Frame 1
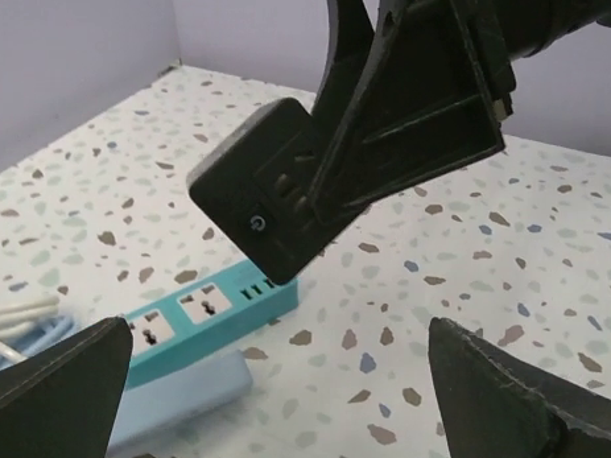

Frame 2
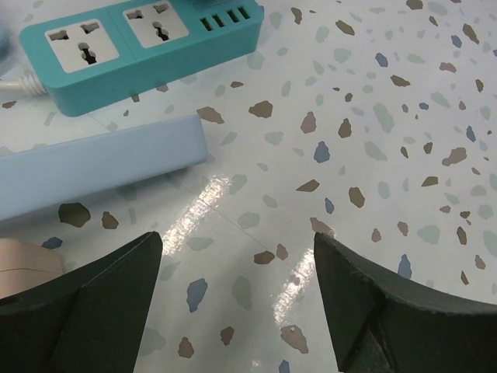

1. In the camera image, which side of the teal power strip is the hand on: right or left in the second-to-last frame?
right
